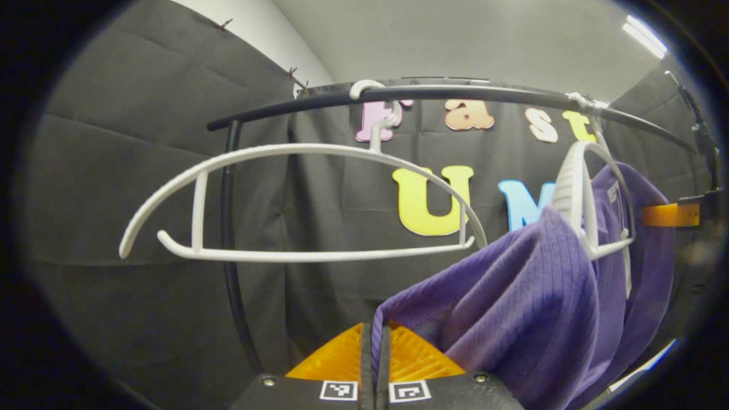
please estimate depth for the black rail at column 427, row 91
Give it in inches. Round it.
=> About 8 inches
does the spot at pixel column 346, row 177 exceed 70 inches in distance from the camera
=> No
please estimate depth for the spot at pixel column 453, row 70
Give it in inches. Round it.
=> About 90 inches
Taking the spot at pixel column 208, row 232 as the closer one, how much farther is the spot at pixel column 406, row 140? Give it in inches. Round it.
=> About 14 inches
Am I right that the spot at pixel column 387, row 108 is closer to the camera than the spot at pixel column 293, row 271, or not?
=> No
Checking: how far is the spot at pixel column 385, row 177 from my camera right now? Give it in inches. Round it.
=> About 38 inches
